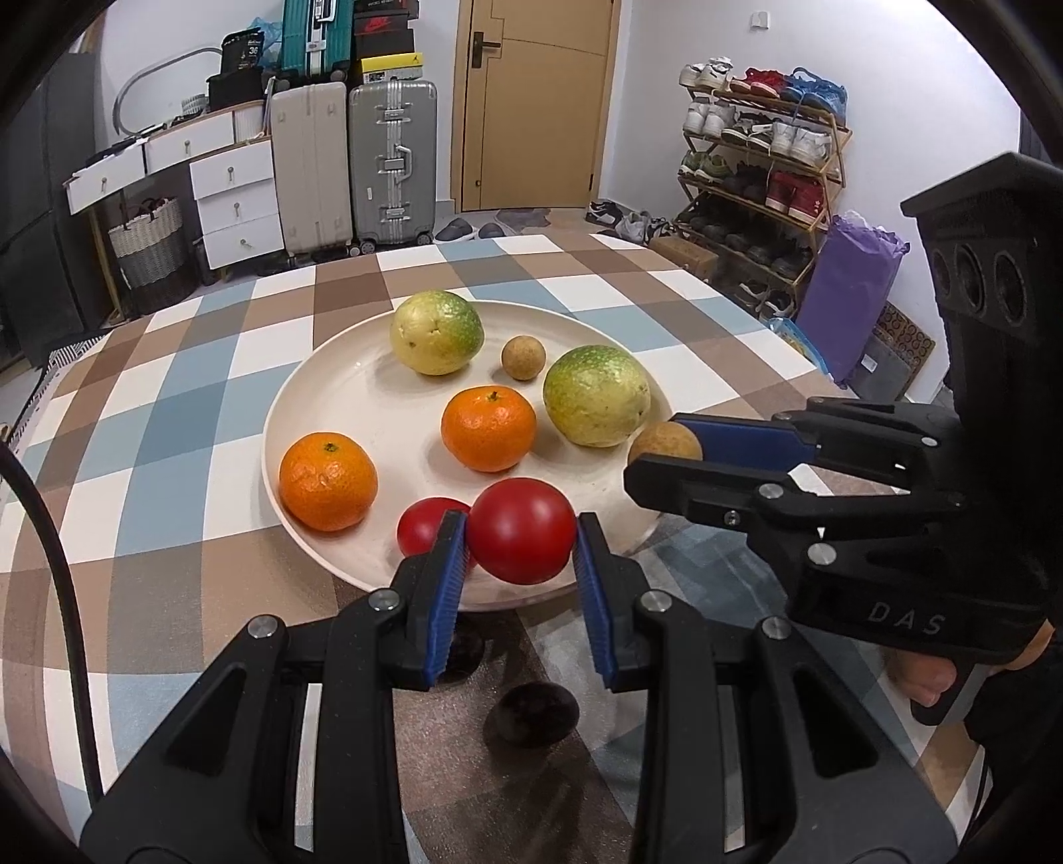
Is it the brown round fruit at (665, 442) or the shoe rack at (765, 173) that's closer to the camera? Looks like the brown round fruit.
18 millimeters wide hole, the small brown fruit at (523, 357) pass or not no
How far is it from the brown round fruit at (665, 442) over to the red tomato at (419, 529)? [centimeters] Close to 9.9 centimeters.
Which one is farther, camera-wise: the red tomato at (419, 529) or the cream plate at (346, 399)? The cream plate sits farther back.
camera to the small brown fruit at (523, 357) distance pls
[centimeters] It's about 25.3 centimeters away.
